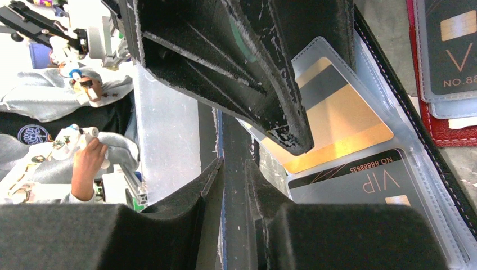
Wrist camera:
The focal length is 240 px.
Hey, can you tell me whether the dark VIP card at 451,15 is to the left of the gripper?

No

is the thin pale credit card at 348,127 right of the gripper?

Yes

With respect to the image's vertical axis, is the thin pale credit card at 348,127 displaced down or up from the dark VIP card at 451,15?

Down

